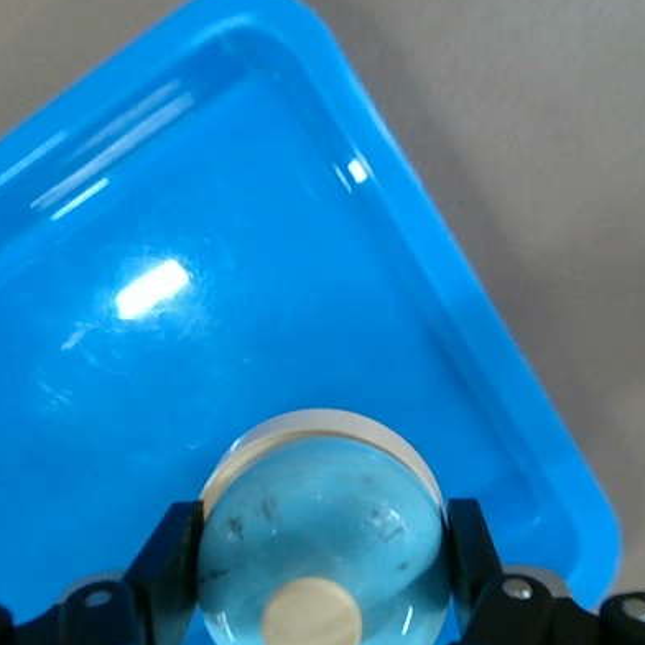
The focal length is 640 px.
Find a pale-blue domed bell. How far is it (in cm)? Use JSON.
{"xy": [321, 561], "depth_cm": 12.7}
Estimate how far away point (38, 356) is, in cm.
27.4
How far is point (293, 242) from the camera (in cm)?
25.7
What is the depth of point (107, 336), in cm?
27.0
